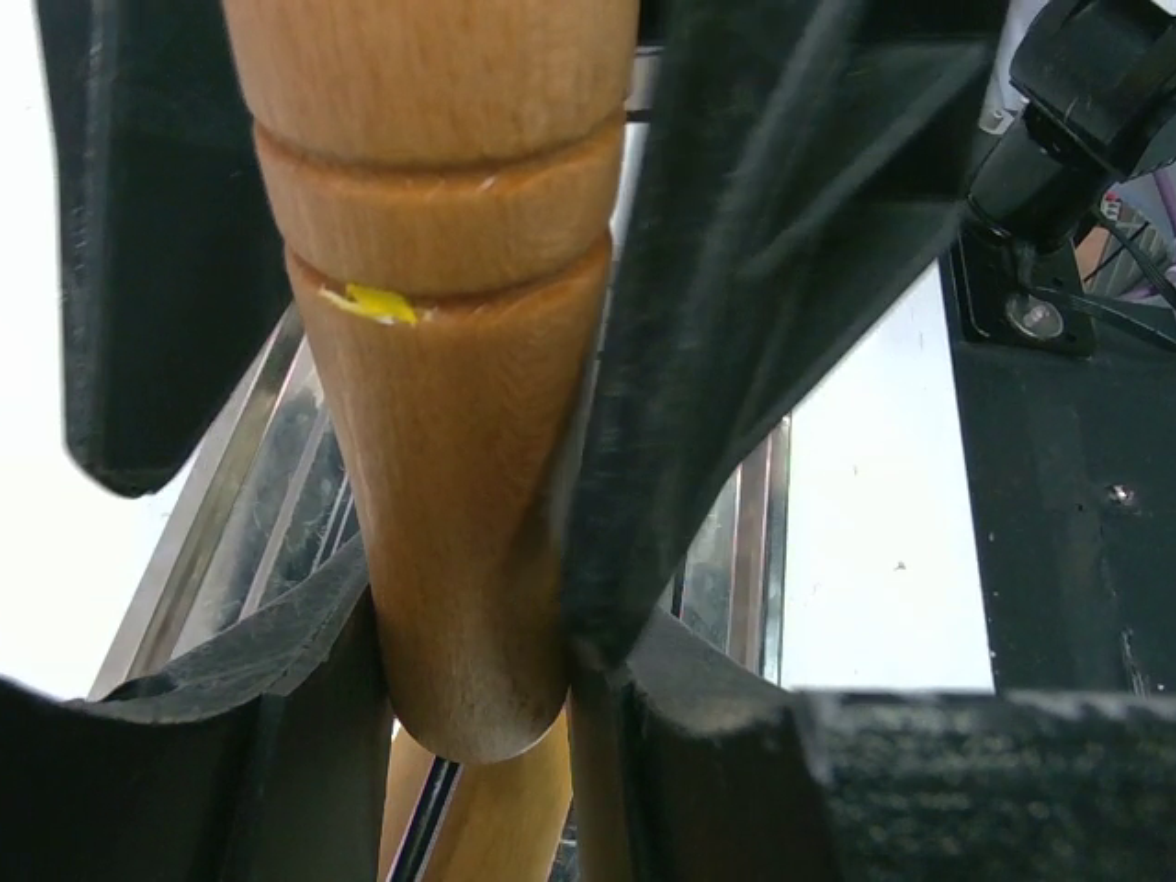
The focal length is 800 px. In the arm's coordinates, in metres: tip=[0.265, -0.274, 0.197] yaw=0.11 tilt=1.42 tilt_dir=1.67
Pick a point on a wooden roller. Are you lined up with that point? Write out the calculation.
Wooden roller: pixel (438, 105)
Where the gripper would land if lowered straight down: (460, 735)
Offset right in the image ~ -0.008 m
Offset up in the image ~ -0.012 m, after correcting for the viewing angle (in raw pixels, the point is above the landing spot)
Image right, in the arm's axes = (cos(yaw), sin(yaw)) = (cos(0.11), sin(0.11)) = (0.994, 0.110)
Image up, in the arm's axes = (-sin(yaw), cos(yaw)) = (-0.110, 0.994)
Move = offset right * image right + offset up * image up = -0.008 * (0.994, 0.110) + (-0.012) * (-0.110, 0.994) = (-0.007, -0.013) m
Goal = tip + move = (0.265, -0.274) + (-0.007, -0.013) = (0.258, -0.287) m
Distance to move = sqrt((-0.007)**2 + (-0.013)**2) = 0.015 m
Lined up (within 0.02 m)? 0.015 < 0.02, so yes
